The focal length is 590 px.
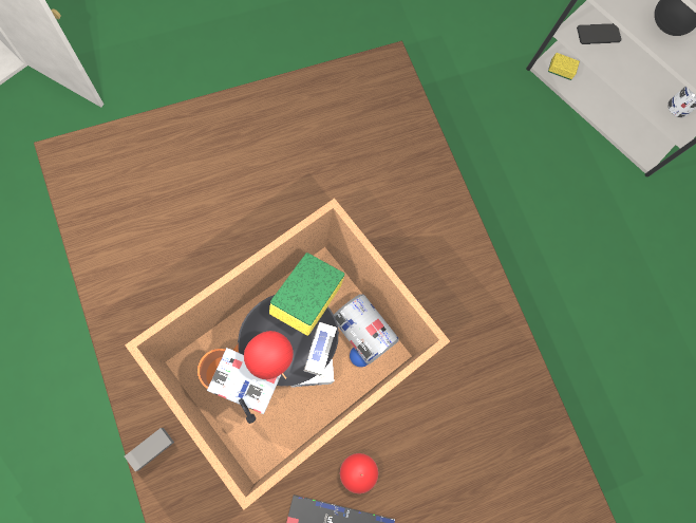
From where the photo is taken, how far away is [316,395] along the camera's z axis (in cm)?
110.9

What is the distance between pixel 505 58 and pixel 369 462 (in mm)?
1633

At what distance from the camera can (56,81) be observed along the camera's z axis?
195.2 cm

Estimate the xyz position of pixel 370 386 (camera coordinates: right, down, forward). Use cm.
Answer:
(4.2, 23.7, 112.4)

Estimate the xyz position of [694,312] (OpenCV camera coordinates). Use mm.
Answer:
(1144, 168, 1954)

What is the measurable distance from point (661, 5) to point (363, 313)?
1.41m

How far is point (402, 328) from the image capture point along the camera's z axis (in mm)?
1077

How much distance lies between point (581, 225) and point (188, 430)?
5.140 feet

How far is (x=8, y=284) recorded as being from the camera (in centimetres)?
176.1

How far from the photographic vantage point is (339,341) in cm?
114.1

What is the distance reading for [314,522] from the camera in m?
1.04

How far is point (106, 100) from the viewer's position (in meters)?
1.95

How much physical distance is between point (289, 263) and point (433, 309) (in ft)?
0.99

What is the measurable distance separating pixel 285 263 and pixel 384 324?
0.695 ft

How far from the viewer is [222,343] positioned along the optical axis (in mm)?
1118

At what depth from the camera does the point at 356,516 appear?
1051 mm

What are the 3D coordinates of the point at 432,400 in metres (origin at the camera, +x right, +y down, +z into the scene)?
(0.162, 0.267, 1.131)

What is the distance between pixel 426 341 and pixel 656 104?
1397 mm
